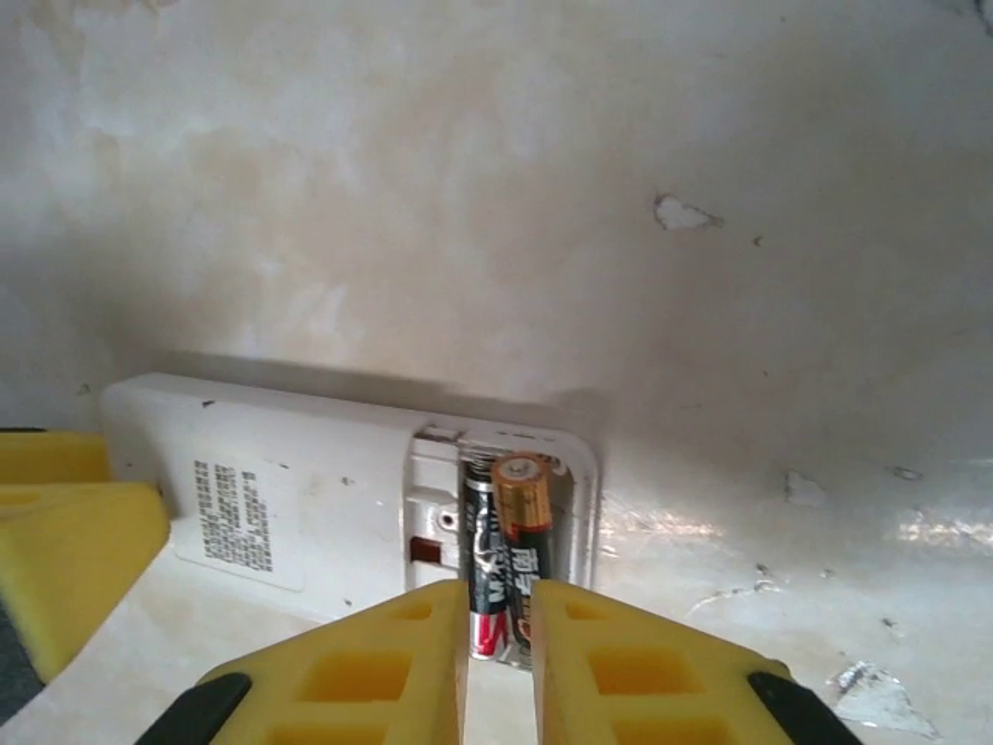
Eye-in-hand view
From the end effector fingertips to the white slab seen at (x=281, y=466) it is 0.066 meters.
